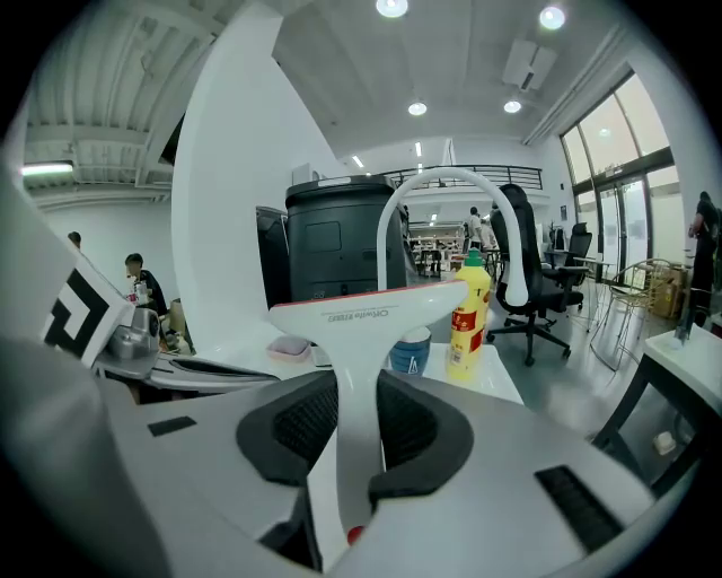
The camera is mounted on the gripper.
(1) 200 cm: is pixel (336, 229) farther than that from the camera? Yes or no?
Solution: no
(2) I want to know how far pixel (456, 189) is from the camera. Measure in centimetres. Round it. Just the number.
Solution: 450
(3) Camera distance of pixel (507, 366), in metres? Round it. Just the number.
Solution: 0.85
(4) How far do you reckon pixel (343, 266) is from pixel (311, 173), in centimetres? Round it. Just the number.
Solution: 179
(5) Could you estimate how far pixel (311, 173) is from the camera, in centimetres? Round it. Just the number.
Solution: 183
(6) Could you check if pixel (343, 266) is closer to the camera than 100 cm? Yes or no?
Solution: yes
